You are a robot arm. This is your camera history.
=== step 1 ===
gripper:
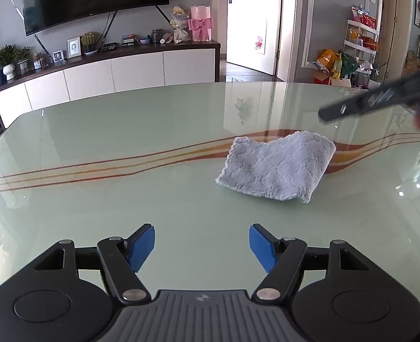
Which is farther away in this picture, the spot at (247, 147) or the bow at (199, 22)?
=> bow at (199, 22)
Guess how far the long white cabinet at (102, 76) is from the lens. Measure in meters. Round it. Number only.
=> 1.4
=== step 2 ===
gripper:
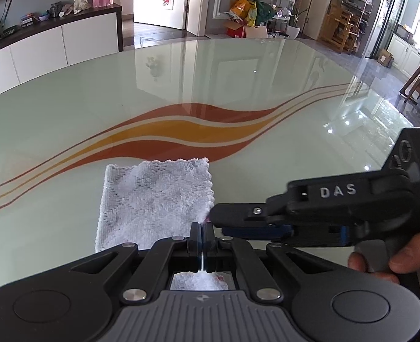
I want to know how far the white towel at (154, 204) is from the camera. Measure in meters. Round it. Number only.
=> 0.2
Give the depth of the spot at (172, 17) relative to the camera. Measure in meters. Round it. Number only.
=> 2.0
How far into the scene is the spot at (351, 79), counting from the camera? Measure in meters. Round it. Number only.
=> 0.6
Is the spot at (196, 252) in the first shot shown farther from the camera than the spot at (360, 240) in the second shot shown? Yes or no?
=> Yes
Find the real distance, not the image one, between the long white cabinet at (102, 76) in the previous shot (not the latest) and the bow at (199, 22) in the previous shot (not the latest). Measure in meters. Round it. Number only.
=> 0.8
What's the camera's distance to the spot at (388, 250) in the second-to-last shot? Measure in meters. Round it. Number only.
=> 0.2
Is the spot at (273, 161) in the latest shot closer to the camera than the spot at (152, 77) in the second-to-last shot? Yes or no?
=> Yes
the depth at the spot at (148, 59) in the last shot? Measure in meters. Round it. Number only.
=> 0.5
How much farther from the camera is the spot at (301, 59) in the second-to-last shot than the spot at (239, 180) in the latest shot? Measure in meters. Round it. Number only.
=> 1.7
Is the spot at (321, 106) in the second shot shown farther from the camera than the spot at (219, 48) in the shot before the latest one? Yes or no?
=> No
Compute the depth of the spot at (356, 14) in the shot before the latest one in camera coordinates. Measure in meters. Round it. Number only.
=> 1.5
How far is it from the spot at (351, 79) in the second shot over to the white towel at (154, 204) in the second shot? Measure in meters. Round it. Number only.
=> 0.7
